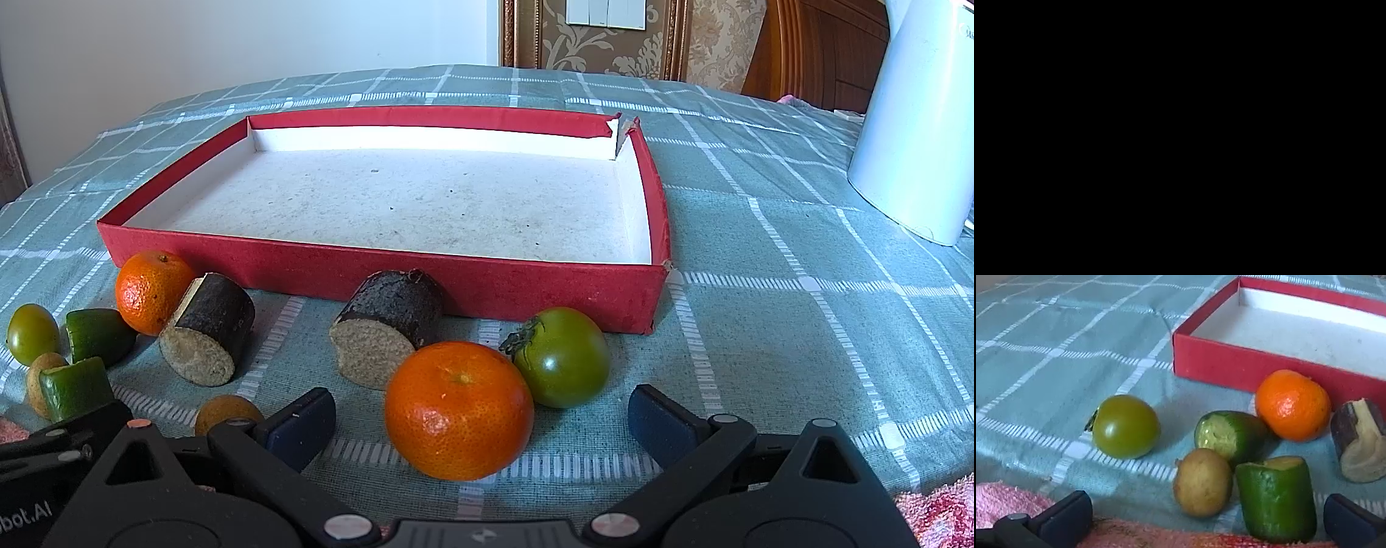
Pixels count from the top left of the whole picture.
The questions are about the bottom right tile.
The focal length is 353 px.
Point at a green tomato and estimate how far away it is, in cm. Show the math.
Location: (1125, 426)
Endpoints: (1096, 410), (1154, 446)
Size in pixels = √((1154 − 1096)² + (446 − 410)²) = 68 px
Physical size ≈ 3.5 cm
Distance = focal length × physical size / size in pixels = 353 × 3.5 / 68 = 18.2 cm
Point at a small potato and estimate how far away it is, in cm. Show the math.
Location: (1203, 481)
Endpoints: (1195, 517), (1211, 449)
Size in pixels = √((1211 − 1195)² + (517 − 449)²) = 70 px
Physical size ≈ 3.1 cm
Distance = focal length × physical size / size in pixels = 353 × 3.1 / 70 = 15.6 cm
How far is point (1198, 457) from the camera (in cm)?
15.0
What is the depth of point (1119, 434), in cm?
17.0
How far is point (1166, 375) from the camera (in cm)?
25.8
